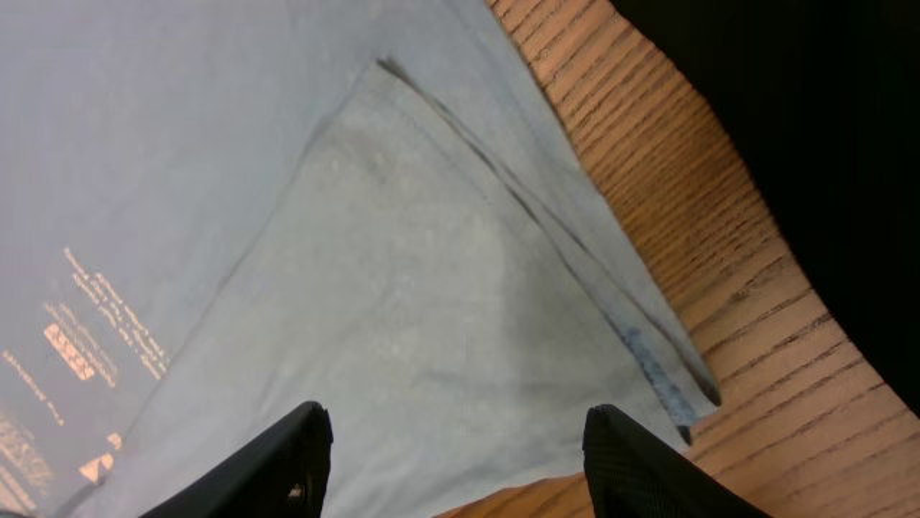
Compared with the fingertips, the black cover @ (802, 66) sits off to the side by 3.9 inches right.
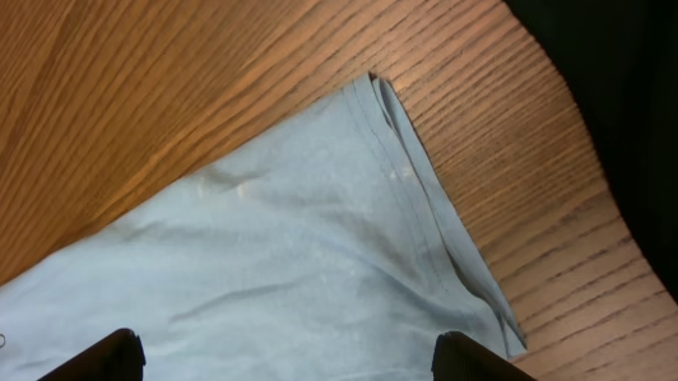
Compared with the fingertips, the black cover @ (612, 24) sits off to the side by 5.6 inches right.
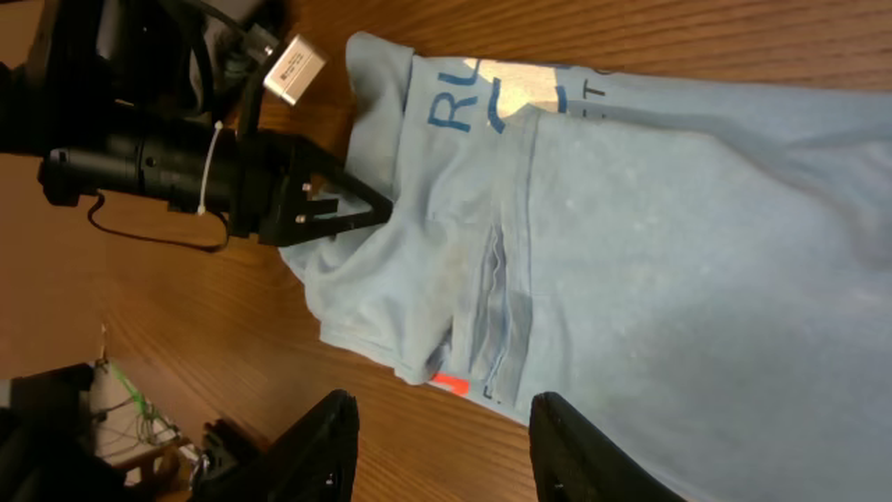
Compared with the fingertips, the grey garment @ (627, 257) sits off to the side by 4.1 inches right.
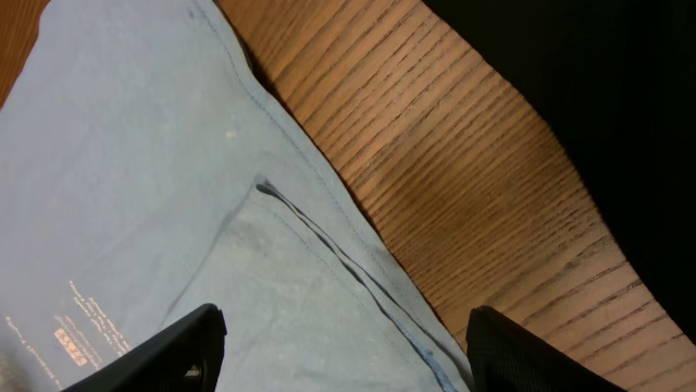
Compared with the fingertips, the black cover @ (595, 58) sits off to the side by 3.9 inches right.
